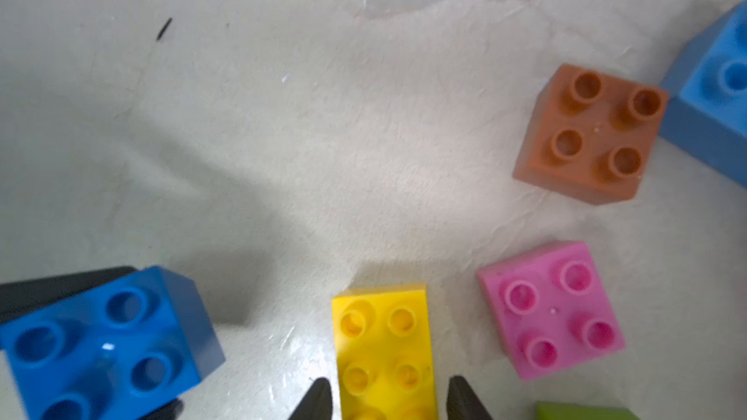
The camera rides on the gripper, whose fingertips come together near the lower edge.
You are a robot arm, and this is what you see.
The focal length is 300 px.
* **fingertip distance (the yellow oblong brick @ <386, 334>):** 20 mm
